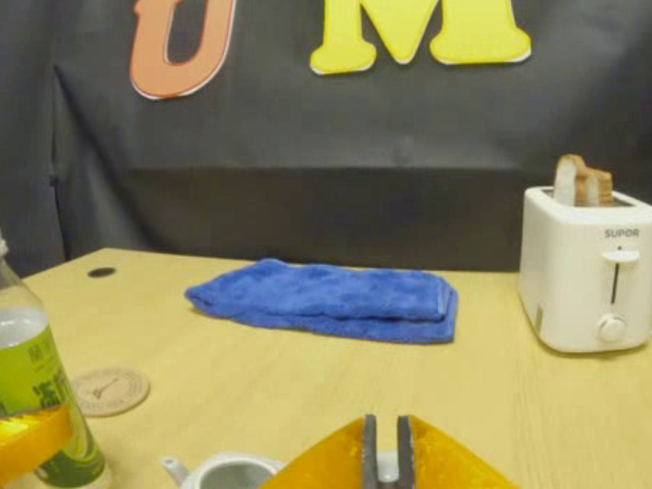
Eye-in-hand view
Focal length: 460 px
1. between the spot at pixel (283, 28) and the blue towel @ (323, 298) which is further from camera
spot at pixel (283, 28)
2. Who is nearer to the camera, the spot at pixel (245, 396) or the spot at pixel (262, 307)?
spot at pixel (245, 396)
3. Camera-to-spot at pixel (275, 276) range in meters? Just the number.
0.672
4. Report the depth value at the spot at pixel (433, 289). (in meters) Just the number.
0.565
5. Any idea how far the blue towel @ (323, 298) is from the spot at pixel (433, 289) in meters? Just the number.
0.142
